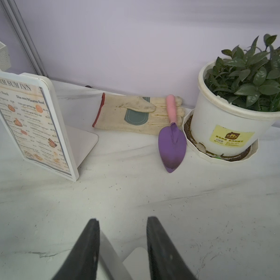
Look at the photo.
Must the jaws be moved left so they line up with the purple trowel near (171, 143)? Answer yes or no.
no
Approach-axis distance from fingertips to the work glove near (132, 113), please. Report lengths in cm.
37.5 cm
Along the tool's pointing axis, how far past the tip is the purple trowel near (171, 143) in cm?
25.3 cm
